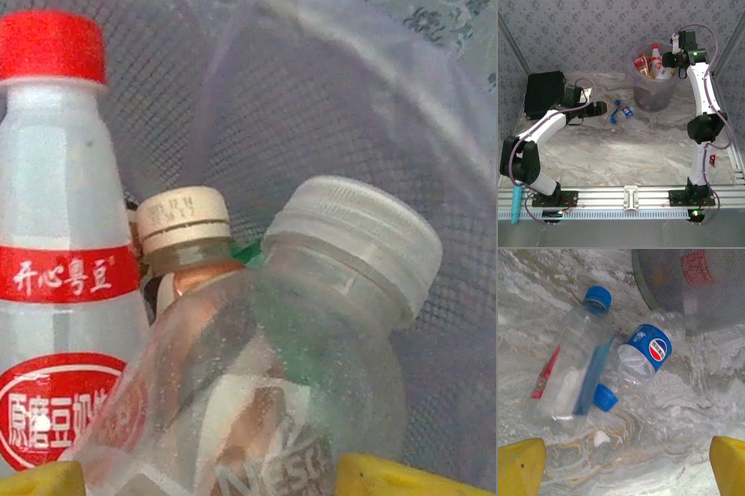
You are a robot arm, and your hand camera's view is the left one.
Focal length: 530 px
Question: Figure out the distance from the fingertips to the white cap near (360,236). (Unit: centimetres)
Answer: 7.1 centimetres

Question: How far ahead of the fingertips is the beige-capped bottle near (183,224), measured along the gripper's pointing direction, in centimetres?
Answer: 8.8 centimetres

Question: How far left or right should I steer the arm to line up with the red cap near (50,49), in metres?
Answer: left: 0.040 metres

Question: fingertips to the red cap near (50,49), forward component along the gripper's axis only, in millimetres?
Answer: 78 millimetres

